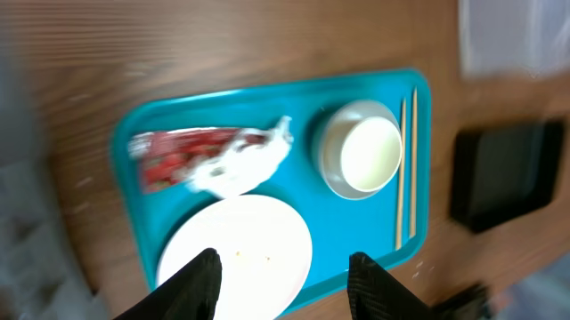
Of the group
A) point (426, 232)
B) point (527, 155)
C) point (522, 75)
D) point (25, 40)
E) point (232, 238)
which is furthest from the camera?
point (527, 155)

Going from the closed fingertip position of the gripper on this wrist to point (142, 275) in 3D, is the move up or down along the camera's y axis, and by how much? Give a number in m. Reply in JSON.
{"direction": "down", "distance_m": 0.094}

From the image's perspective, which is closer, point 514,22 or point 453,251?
point 514,22

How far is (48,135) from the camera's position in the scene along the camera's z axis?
25.9 centimetres

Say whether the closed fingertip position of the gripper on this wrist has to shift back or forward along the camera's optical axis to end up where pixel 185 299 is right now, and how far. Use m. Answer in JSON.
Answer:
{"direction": "back", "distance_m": 0.031}

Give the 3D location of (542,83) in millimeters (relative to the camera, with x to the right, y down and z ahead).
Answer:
(497, -151, 553)

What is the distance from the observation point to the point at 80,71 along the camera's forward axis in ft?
0.849

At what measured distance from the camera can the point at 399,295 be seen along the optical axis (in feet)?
0.210

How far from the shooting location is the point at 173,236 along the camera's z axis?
0.303 meters

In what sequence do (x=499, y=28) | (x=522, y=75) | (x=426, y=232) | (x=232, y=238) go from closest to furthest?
(x=232, y=238), (x=499, y=28), (x=426, y=232), (x=522, y=75)

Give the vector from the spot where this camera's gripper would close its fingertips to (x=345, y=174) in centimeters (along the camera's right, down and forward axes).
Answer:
(6.1, -2.0, 19.8)

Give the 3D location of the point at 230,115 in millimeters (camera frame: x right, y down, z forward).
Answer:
(-61, -51, 319)

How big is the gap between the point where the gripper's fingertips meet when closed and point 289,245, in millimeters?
291

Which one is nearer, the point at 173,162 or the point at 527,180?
the point at 173,162

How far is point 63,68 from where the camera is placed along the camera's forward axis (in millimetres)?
253

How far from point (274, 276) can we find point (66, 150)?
0.273 metres

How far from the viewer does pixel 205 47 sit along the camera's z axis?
0.297m

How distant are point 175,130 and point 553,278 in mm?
1145

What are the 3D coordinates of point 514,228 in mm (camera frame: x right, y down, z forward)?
(499, 149, 625)

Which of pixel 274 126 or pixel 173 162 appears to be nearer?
pixel 173 162

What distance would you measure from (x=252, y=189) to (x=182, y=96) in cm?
13.1

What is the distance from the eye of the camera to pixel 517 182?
0.587 meters

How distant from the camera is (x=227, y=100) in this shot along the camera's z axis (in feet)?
1.010

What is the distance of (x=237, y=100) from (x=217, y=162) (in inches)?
2.99

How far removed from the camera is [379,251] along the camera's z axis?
46.3 centimetres

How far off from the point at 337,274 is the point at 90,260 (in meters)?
0.319

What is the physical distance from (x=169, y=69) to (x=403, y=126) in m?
0.318
